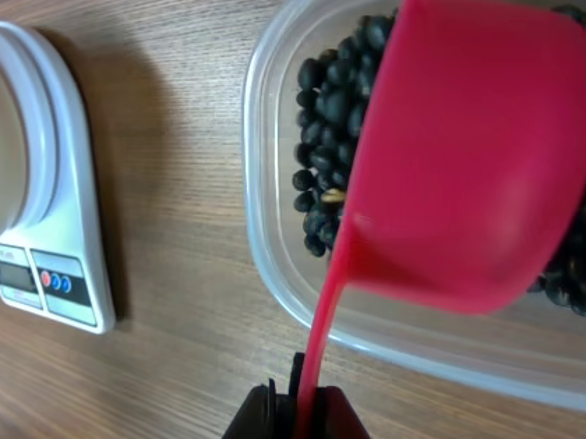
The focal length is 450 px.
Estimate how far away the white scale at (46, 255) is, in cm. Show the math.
True size ≈ 21.7 cm
Opposite edges: (13, 24), (54, 319)
Apparent size = √((54 − 13)² + (319 − 24)²) = 298 px
Depth = focal length × true size ÷ apparent size = 450 × 21.7 ÷ 298 = 32.8 cm
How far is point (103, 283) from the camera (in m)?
0.322
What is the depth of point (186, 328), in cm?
30.5
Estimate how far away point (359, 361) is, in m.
0.237
